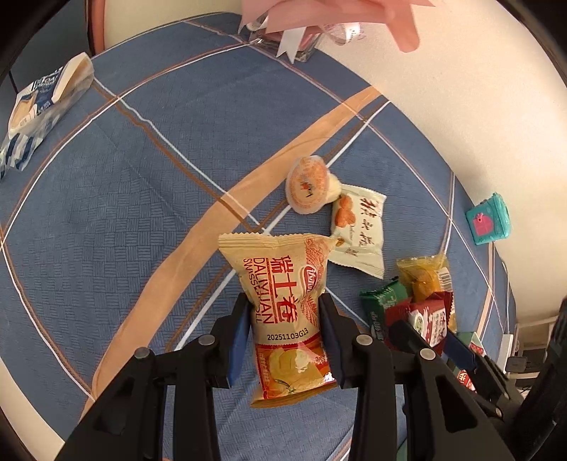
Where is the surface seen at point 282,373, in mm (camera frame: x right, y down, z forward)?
(0, 63, 93)

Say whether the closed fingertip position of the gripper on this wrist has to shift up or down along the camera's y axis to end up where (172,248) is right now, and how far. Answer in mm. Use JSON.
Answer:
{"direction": "up", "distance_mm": 31}

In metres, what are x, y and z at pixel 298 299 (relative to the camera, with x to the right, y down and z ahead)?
(0.007, 0.025, 0.097)

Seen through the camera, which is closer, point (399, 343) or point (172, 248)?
point (399, 343)

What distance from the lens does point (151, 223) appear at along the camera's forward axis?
0.143 meters

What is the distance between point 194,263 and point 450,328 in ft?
0.829

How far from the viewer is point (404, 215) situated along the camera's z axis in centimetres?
23.1

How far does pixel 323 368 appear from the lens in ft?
0.313

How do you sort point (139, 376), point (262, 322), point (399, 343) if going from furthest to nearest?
1. point (399, 343)
2. point (262, 322)
3. point (139, 376)

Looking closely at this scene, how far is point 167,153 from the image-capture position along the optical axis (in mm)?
159

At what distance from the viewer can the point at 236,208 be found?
167mm

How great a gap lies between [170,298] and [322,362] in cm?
10.8

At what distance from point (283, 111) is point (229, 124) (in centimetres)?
6.7

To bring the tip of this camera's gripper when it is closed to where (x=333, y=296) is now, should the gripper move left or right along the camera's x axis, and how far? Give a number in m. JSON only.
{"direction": "right", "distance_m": 0.043}

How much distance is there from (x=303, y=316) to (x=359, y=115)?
0.943 feet

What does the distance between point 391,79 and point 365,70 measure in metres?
0.053

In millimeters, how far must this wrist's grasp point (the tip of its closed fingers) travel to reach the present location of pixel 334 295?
65

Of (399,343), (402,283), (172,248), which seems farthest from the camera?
(402,283)

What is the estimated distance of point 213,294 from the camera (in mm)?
147

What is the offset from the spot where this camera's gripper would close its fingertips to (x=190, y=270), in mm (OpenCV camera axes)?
(-65, -16, 15)

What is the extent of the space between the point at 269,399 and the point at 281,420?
77 millimetres

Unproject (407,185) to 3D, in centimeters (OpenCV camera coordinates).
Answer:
(16.6, -7.7, 24.8)

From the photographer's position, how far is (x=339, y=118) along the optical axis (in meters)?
0.240

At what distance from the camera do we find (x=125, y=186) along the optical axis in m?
0.141

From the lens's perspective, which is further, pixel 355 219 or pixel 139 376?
pixel 355 219

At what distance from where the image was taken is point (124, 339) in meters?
0.115

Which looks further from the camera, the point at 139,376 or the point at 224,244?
the point at 224,244
